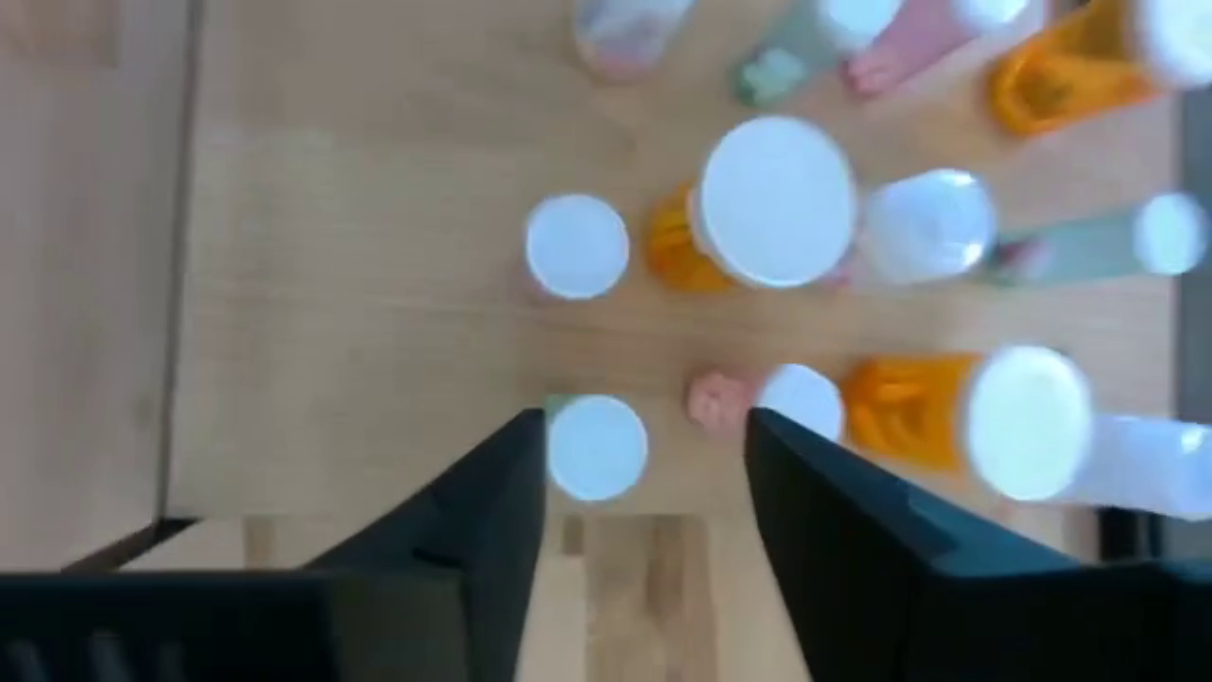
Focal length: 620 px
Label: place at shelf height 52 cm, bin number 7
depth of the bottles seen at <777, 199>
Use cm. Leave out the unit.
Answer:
15.4
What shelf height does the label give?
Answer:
52 cm
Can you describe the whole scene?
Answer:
A number of small bottles and tubes with white lids stand spread out on a light wooden surface, seen from above. Some are orange, and others are pink, pale green or clear. Two dark gripper fingers reach in from the bottom edge, and the image is a bit blurry.
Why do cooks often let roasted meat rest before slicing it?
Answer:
Resting helps the meat keep more of its juices when it is cut.
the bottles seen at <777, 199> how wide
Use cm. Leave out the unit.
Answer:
4.0
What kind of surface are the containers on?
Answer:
They are on a light brown, wooden-looking surface.
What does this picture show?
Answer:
It shows a view from above of several white-capped bottles and tubes in orange, pink, green and clear colours, with dark gripper fingers at the bottom.
